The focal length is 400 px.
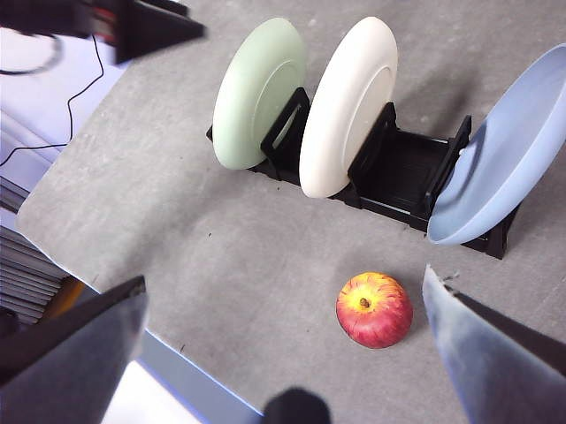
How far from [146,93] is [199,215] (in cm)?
37.4

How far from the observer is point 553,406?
0.079 metres

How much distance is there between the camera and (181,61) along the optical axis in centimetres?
83.8

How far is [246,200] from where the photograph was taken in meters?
0.586

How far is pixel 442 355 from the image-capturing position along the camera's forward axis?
120 millimetres

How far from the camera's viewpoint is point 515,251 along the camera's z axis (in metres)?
0.408

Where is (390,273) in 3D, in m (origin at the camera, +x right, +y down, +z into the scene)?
(0.113, 0.071, 0.450)

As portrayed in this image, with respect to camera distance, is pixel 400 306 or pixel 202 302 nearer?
pixel 400 306

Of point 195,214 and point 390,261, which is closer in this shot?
point 390,261

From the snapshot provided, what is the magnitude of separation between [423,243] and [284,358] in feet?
0.670

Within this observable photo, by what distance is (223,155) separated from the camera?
0.487 meters

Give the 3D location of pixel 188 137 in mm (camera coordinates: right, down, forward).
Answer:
(-181, -132, 713)

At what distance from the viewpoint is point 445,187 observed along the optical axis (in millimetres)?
454

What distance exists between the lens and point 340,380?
418 mm

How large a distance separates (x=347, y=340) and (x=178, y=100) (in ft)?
1.872

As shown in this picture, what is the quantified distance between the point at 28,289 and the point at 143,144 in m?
1.275

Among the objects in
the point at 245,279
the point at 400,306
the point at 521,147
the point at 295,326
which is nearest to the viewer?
the point at 521,147
